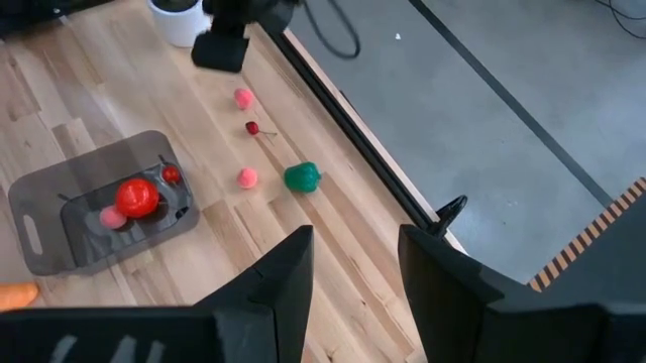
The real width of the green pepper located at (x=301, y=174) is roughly 6 cm.
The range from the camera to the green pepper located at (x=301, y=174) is 51 cm.
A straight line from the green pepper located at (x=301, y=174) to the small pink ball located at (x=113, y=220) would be 27 cm long.
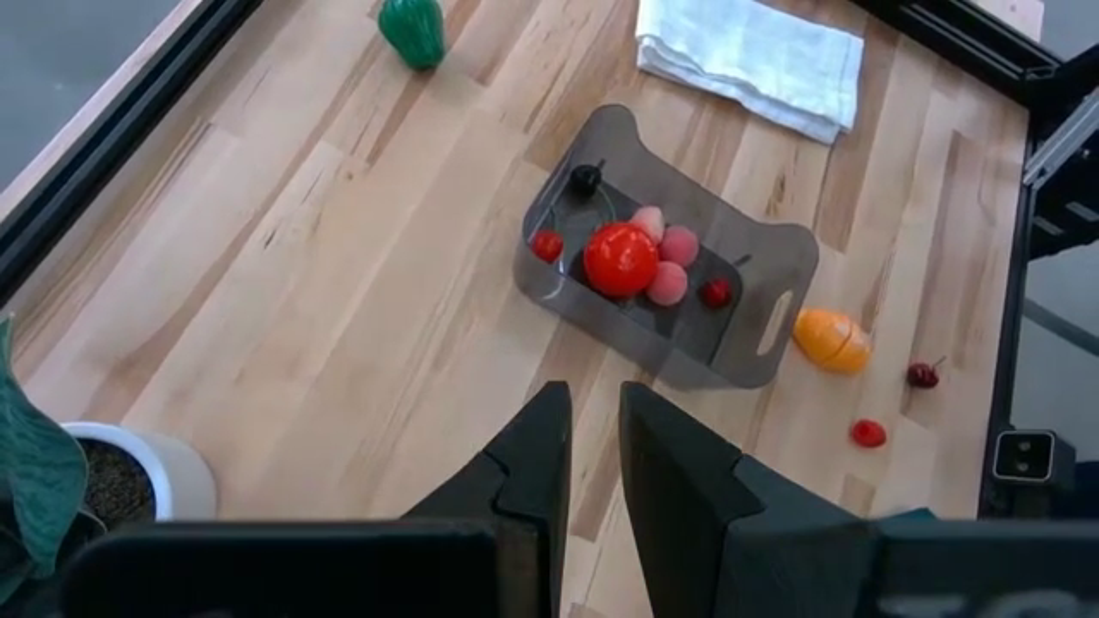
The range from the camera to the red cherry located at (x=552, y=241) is 43 cm.
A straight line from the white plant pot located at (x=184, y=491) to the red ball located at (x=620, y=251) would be 30 cm long.
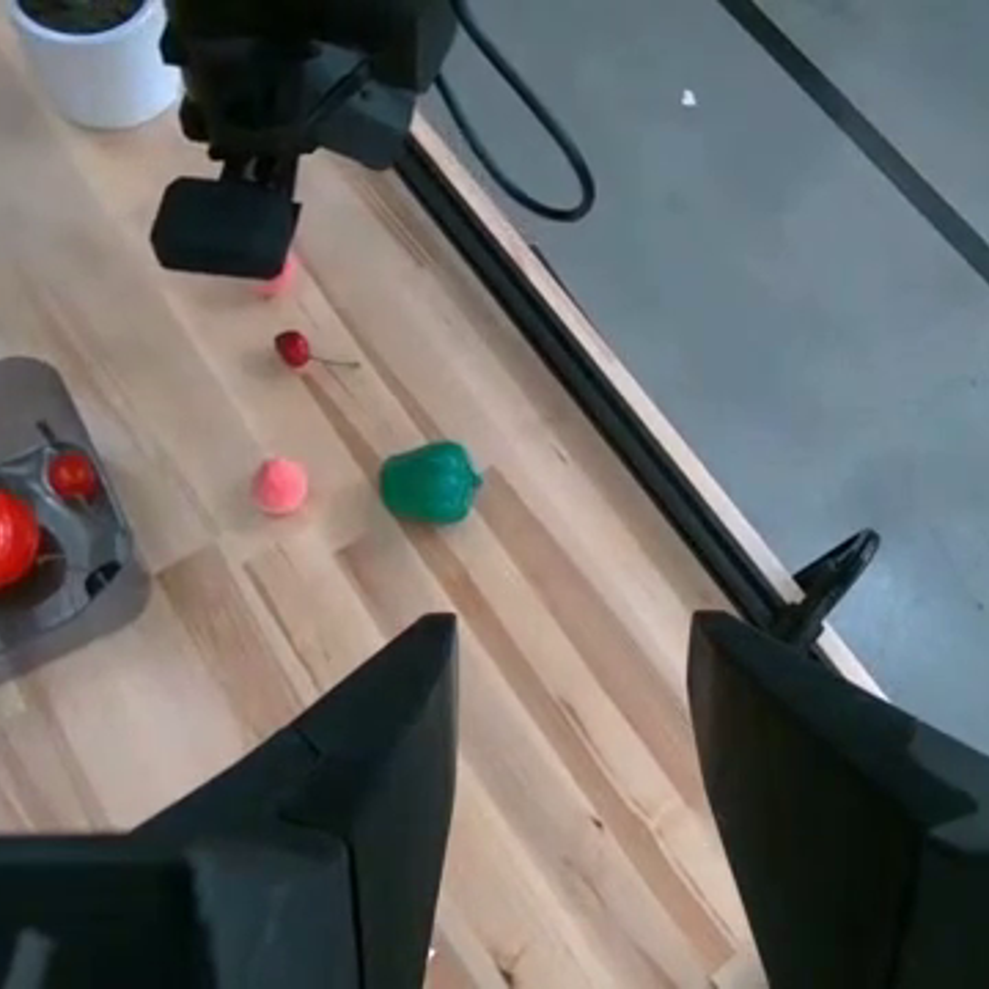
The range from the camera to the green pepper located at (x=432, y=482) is 51 cm.
